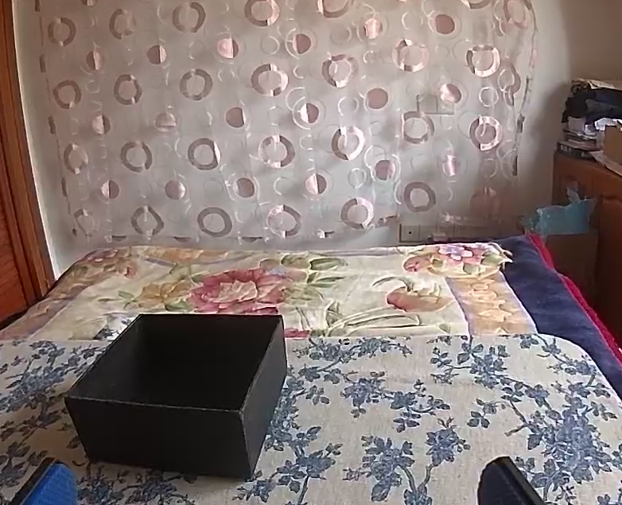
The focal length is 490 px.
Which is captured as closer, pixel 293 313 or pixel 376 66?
pixel 293 313

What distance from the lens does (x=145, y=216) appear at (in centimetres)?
225.8

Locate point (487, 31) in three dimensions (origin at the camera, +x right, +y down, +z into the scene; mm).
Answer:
(779, -999, 1920)

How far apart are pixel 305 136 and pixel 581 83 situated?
4.234 feet

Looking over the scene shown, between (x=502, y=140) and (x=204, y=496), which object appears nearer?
(x=204, y=496)

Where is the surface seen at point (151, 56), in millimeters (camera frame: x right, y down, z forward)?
(-696, -909, 2019)

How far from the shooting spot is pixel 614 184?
1592mm

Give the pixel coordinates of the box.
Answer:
[186, 404]

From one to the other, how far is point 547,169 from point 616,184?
544 millimetres

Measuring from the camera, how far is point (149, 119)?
211.1 centimetres

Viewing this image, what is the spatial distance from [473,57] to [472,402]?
1972 mm

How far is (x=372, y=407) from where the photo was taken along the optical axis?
13.96 inches

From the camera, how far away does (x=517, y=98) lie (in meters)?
2.001

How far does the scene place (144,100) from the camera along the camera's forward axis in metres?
2.082

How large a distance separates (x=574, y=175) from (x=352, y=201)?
3.328ft

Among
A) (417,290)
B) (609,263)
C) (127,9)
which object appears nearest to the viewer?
(417,290)

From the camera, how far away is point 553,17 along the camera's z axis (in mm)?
1886

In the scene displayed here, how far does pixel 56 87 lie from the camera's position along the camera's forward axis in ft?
6.722
